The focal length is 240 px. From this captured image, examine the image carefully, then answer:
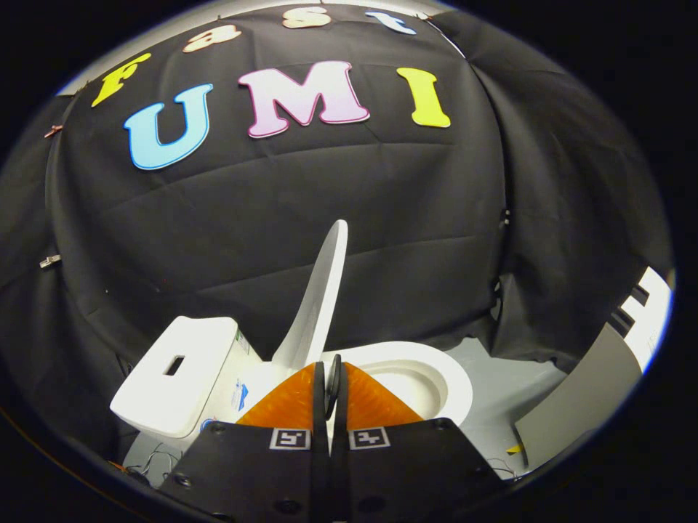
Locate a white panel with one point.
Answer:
(648, 312)

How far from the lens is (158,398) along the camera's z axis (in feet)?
0.747

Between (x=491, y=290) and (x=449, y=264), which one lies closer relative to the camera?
(x=449, y=264)

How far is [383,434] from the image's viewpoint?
62 millimetres

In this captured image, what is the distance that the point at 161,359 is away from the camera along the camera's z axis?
0.327 m

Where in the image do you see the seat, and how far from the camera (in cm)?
(432,378), 48.8 cm

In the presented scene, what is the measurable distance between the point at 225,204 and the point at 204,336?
1.400 feet

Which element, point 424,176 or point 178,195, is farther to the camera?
point 424,176

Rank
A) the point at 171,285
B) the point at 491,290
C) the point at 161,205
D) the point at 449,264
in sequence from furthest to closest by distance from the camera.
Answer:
the point at 491,290 → the point at 449,264 → the point at 171,285 → the point at 161,205

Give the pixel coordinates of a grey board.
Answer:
(586, 399)

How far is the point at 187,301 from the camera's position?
2.190ft

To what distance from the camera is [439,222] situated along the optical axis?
31.08 inches

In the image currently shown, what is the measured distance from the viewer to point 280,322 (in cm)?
78.6

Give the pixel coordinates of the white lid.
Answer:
[320,290]

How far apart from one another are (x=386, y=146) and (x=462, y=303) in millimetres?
803

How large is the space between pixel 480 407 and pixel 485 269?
66.0 centimetres

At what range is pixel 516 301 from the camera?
35.82 inches

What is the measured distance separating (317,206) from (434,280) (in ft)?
1.752

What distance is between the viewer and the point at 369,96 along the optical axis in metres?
0.577

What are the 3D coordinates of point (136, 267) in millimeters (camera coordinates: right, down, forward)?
(-723, 14, 574)

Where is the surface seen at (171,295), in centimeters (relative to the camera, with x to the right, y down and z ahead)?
(-60.3, 12.7, 64.6)
